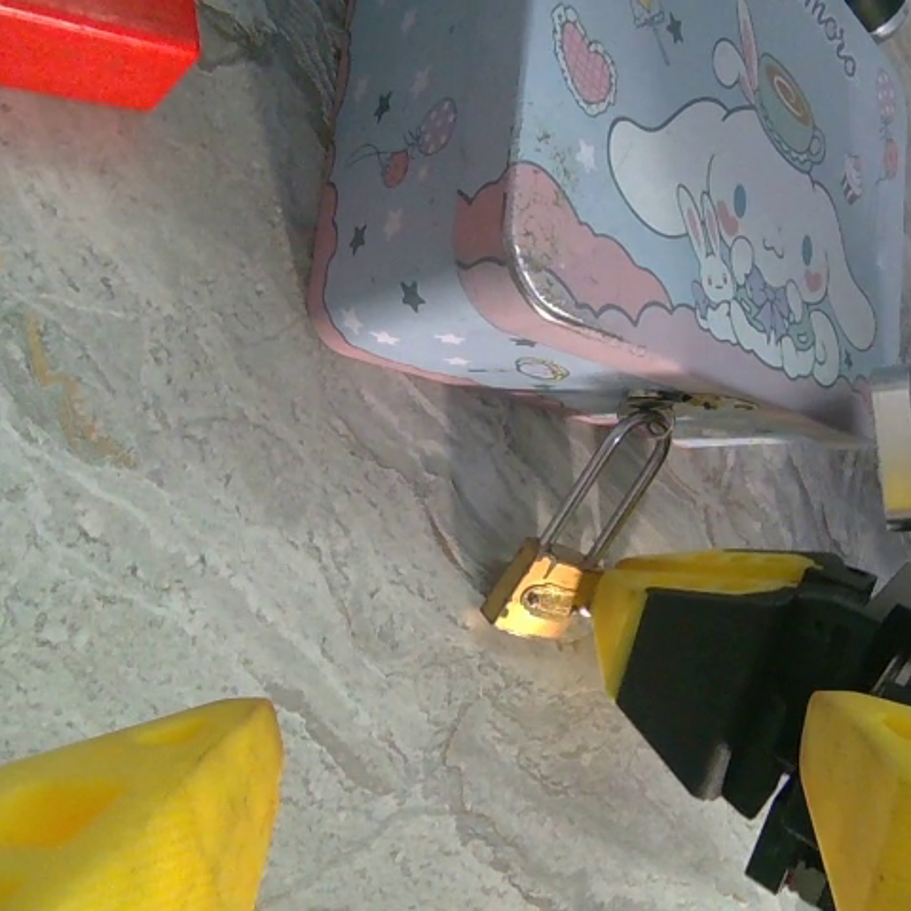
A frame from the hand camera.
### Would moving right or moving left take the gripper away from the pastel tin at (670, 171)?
left

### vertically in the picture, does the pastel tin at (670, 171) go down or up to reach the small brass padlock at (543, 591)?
down

